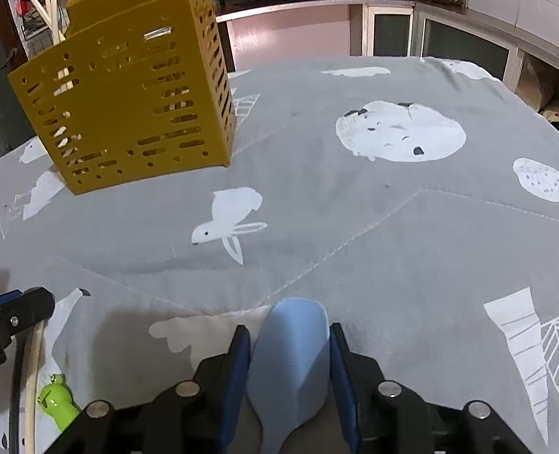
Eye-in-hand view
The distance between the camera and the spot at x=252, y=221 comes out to 176mm.
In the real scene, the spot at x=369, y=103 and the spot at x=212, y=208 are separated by 175mm, point to point.
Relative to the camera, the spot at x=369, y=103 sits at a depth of 257mm.
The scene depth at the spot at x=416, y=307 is 129mm.
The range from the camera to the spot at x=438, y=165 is 193mm.
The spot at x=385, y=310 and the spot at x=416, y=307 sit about 15mm from each other.
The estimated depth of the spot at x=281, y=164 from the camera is 207mm.
